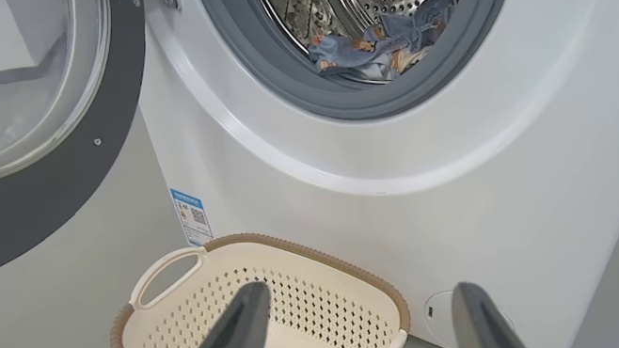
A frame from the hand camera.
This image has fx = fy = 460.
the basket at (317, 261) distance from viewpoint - 53.8 cm
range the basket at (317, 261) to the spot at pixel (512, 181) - 24.6 cm
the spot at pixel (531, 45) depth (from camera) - 33.7 cm
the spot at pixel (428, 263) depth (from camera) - 47.6 cm
